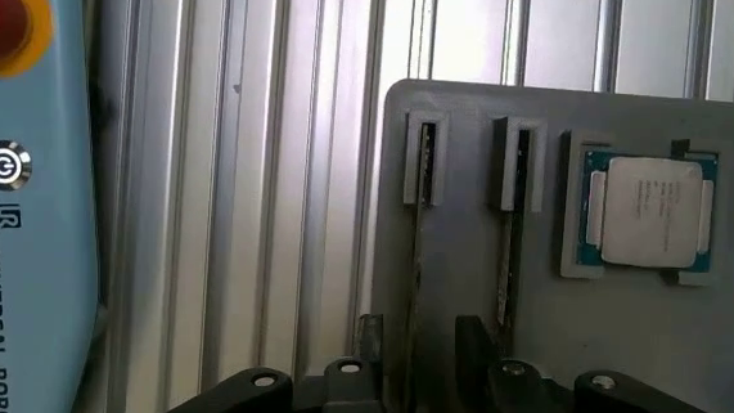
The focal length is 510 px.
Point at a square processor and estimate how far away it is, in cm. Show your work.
Pixel: (647, 205)
Edge pixels: (581, 207), (711, 214)
Apparent span = sqrt((711 - 581)^2 + (214 - 207)^2) = 130 px
Real span ≈ 5.1 cm
Distance from the camera = focal length * real span / apparent span = 510 * 5.1 / 130 = 20.0 cm
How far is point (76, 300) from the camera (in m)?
0.18
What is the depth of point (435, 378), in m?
0.21
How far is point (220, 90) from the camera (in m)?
0.22
